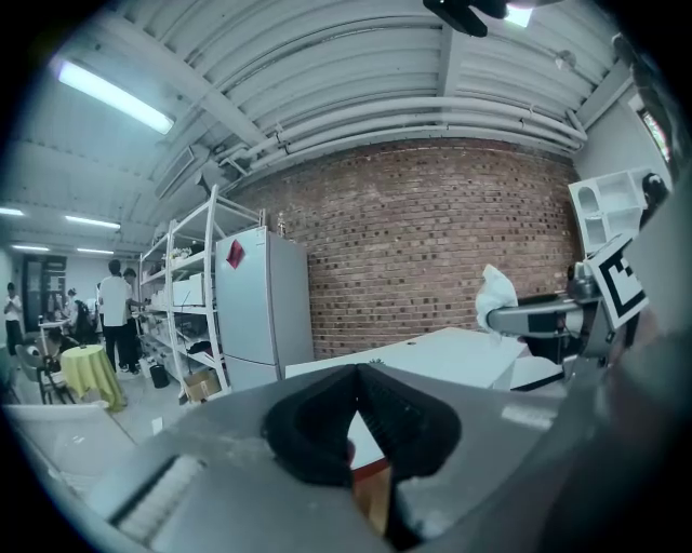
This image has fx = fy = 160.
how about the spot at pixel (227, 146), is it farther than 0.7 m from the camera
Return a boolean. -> true
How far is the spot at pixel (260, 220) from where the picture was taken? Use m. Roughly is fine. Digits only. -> 1.5
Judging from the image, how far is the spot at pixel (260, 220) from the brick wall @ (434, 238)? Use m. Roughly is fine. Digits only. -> 1.6
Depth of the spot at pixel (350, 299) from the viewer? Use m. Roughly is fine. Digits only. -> 1.3
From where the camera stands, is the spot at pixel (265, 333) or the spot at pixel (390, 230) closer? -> spot at pixel (265, 333)
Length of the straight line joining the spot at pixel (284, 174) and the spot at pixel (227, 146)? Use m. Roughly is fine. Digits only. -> 0.8
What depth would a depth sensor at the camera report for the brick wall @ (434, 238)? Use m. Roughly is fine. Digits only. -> 1.2
